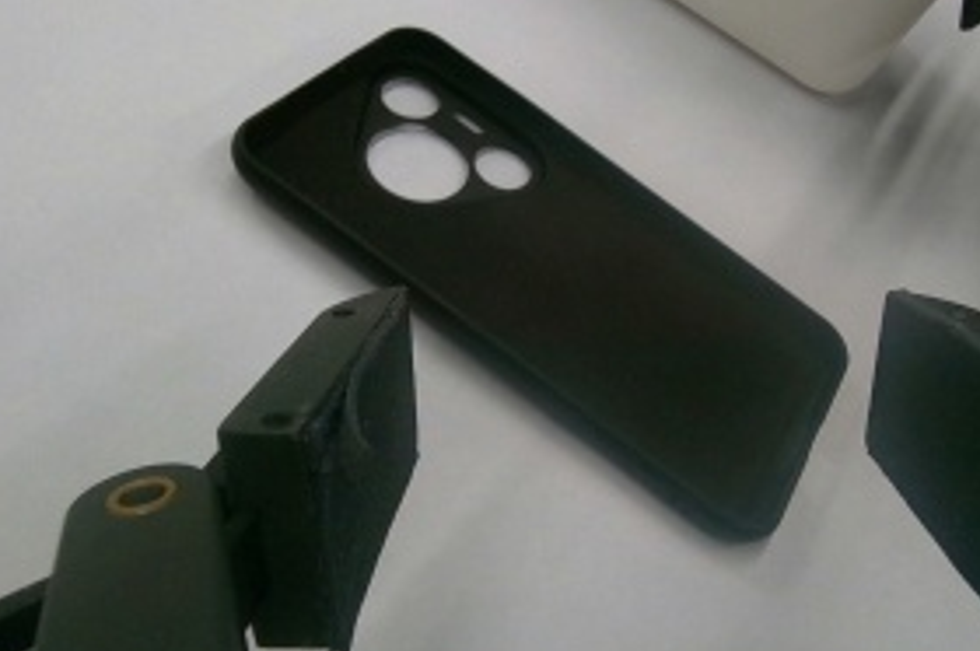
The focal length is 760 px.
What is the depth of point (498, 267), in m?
0.203
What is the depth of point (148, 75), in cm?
20.3
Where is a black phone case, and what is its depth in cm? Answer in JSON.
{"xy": [589, 288], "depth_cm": 20.9}
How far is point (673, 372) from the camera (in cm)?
20.2
